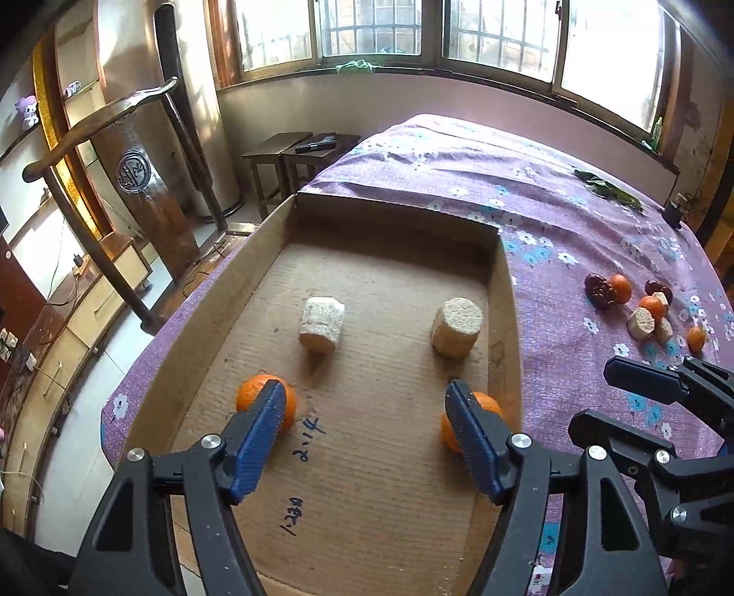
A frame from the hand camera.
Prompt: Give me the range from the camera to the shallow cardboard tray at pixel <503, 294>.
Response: Approximately 201mm.

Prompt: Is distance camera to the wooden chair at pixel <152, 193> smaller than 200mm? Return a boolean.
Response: False

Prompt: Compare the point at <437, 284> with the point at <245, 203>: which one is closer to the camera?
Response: The point at <437, 284>.

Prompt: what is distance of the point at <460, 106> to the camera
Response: Approximately 1010mm.

